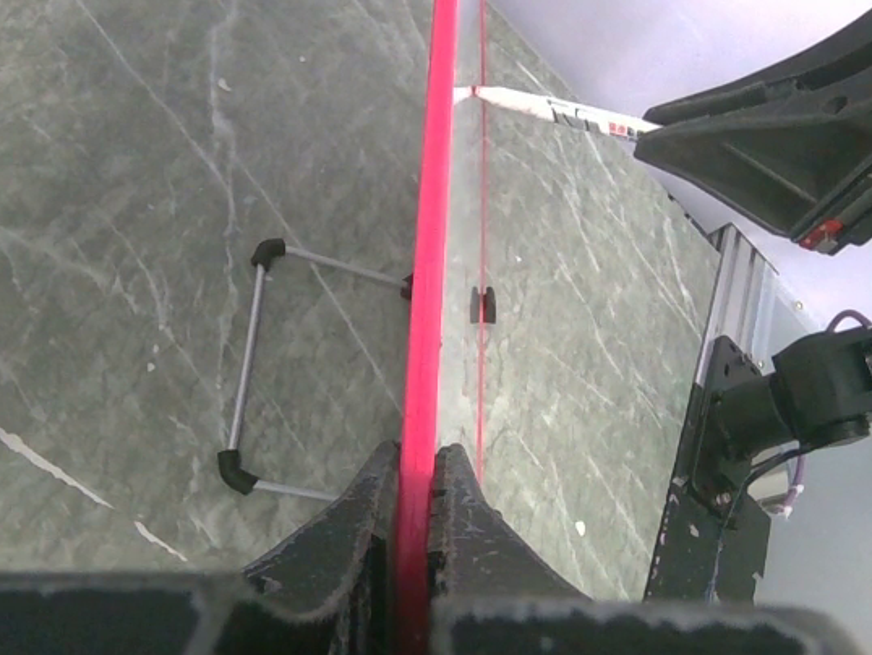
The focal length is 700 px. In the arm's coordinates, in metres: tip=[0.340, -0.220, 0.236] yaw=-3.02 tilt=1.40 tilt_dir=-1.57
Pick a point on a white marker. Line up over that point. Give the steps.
White marker: pixel (589, 119)
Where the gripper would land: (150, 597)
Error right in the image ≈ 0.100 m
Error up in the image ≈ 0.190 m
Image right, in the arm's axes = (cos(yaw), sin(yaw)) = (cos(-3.02), sin(-3.02)) = (-0.993, -0.121)
Image up, in the arm's axes = (-sin(yaw), cos(yaw)) = (0.121, -0.993)
Move = error right × image right + error up × image up = 0.100 × (-0.993, -0.121) + 0.190 × (0.121, -0.993) = (-0.076, -0.201) m
Goal = tip + move = (0.340, -0.220) + (-0.076, -0.201) = (0.264, -0.421) m
Distance to move = √((-0.076)² + (-0.201)²) = 0.215 m
Lined up to begin with (within 0.02 m)? 0.215 ≥ 0.02, so no
